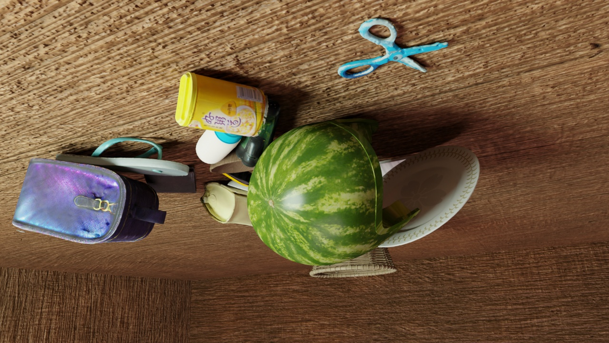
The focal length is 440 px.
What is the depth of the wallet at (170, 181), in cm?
91.3
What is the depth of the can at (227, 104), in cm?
56.2
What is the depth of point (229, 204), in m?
0.957
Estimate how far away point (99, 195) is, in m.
0.719
